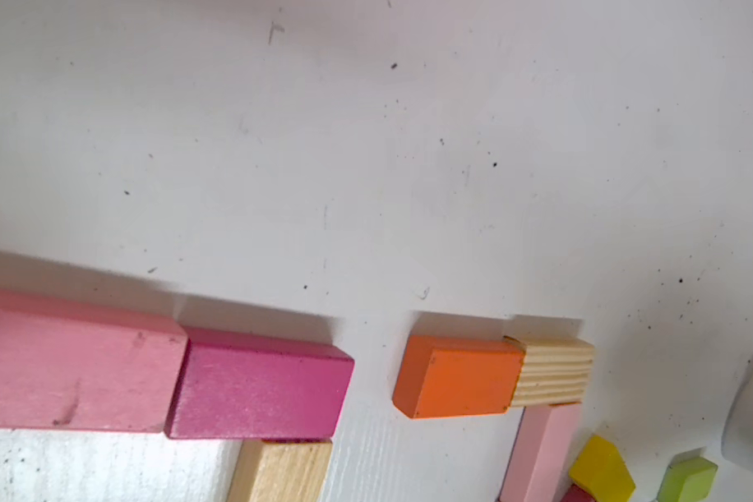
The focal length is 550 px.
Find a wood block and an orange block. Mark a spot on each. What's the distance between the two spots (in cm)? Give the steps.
Wood block: pixel (261, 386), depth: about 17.1 cm
Orange block: pixel (459, 375), depth: about 22.7 cm
Gap in the image plane: about 7.2 cm
Depth gap = 22.7 - 17.1 = 5.6 cm
Distance = sqrt(gap in the image plane^2 + depth gap^2) = sqrt(7.2^2 + 5.6^2) = 9.1 cm
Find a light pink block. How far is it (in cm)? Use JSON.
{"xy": [547, 427], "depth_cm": 28.0}
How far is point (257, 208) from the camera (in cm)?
16.9
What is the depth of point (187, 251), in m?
0.160
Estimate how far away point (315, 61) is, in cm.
16.6
